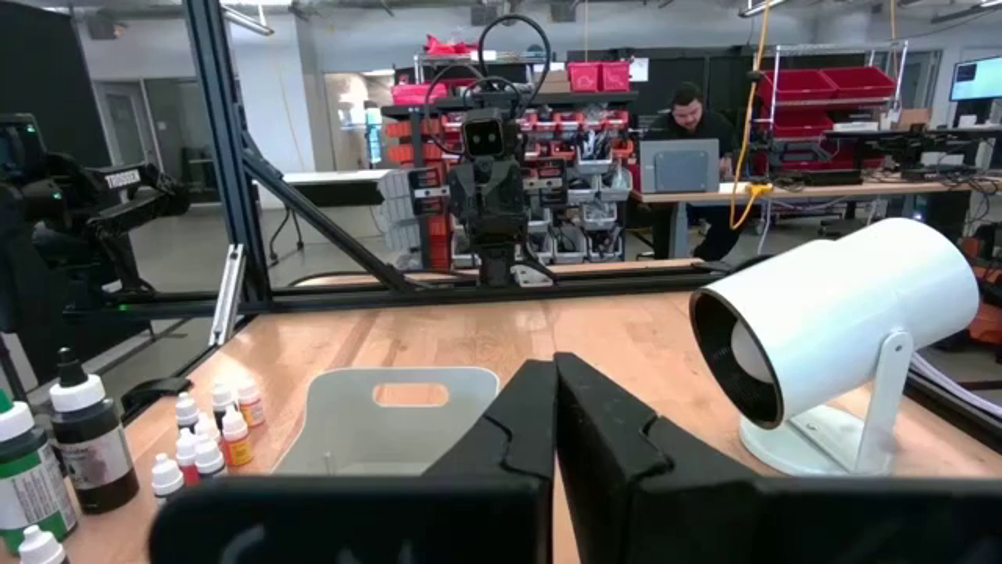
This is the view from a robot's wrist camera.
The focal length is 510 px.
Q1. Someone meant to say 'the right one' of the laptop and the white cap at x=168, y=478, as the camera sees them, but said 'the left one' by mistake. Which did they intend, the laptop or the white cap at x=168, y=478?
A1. The laptop

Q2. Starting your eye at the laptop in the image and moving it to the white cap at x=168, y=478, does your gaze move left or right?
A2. Left

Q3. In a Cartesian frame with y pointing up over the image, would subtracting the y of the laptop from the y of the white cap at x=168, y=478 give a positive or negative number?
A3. Negative

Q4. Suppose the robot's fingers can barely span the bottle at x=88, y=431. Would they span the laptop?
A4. No

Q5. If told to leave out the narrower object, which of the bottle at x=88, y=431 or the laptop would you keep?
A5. The laptop

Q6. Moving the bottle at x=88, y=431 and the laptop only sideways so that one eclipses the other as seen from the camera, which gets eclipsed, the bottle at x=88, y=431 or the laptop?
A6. The laptop

